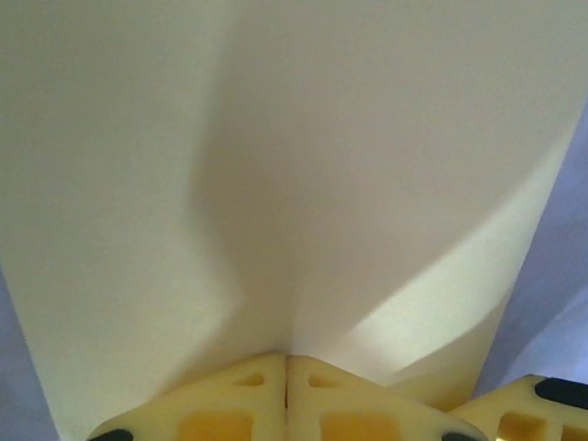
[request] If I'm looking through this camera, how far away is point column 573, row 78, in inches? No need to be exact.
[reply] ~4 in
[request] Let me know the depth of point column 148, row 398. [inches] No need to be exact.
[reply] ~3 in
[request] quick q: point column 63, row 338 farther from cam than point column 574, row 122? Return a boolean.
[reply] false
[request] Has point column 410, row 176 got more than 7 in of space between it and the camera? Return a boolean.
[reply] false
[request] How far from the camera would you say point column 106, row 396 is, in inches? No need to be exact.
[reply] ~3 in
